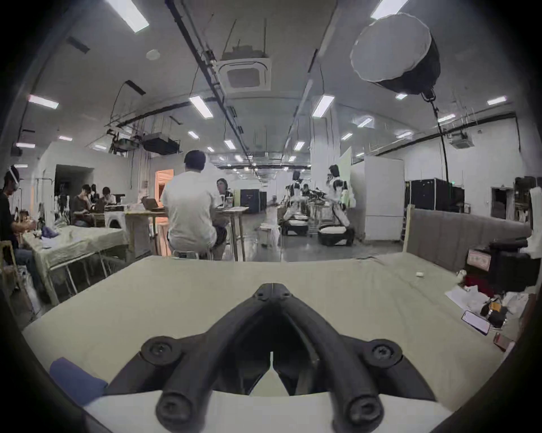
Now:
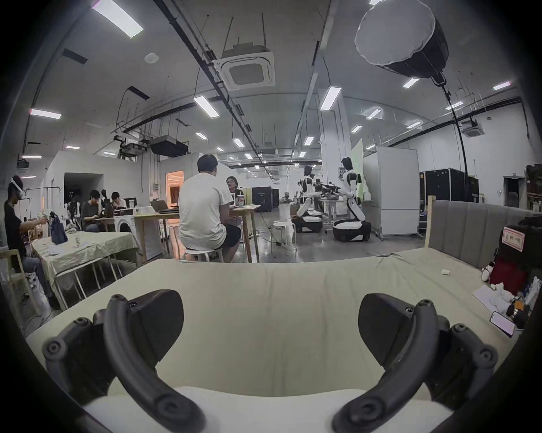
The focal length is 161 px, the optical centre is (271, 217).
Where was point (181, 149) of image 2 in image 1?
[172, 147]
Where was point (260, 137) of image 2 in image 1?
[251, 140]
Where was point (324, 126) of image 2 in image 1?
[314, 133]
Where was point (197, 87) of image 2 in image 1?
[193, 86]
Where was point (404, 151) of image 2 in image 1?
[391, 161]
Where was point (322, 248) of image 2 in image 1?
[307, 251]
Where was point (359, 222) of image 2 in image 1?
[343, 227]
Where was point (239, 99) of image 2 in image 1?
[233, 100]
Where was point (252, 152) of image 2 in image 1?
[242, 153]
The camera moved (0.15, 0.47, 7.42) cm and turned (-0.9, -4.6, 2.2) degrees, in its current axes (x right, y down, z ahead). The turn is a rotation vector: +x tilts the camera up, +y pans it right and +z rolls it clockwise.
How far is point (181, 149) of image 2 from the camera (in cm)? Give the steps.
Same point in image 1: (172, 147)
Lens distortion: too large to triangulate
Depth by eye: about 570.5 cm
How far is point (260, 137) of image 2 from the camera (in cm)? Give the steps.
Same point in image 1: (251, 140)
Lens distortion: too large to triangulate
Depth by eye: about 826.2 cm
